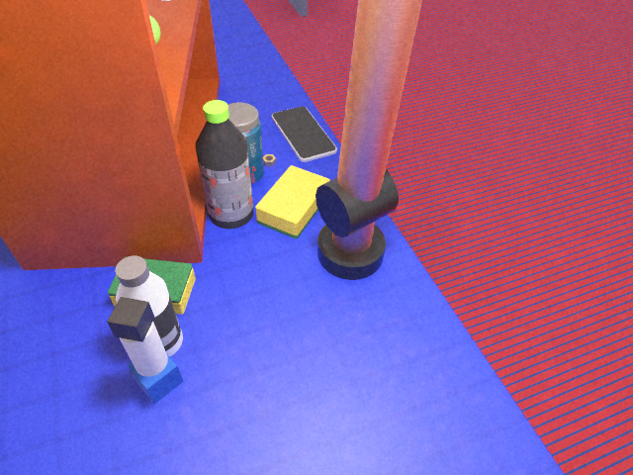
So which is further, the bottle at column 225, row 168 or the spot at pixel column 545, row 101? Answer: The spot at pixel column 545, row 101 is farther.
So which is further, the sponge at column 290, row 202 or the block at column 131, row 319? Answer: The sponge is farther.
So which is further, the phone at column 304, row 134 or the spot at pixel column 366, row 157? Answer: The phone at column 304, row 134 is farther.
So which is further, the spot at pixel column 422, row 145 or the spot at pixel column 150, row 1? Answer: The spot at pixel column 422, row 145 is farther.
